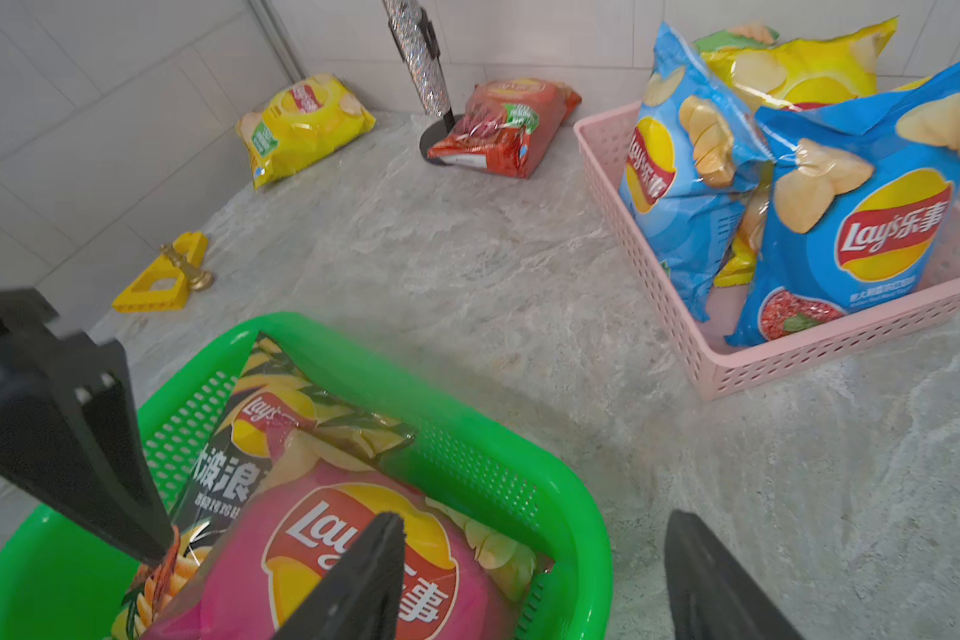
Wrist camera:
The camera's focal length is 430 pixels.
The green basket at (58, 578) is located 42 cm from the end effector's fingertips.
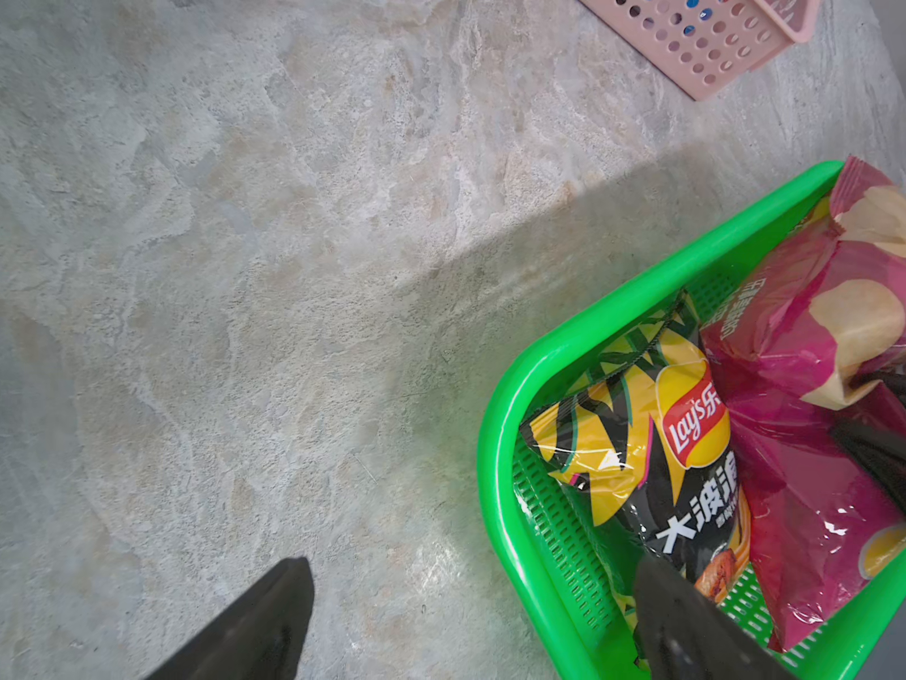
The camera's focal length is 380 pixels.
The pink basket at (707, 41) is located 41 cm from the end effector's fingertips.
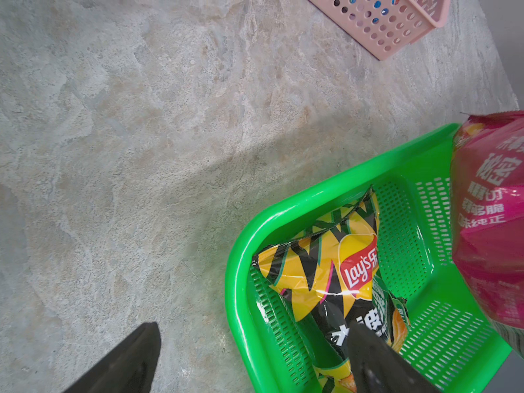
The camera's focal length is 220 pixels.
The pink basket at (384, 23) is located 41 cm from the end effector's fingertips.
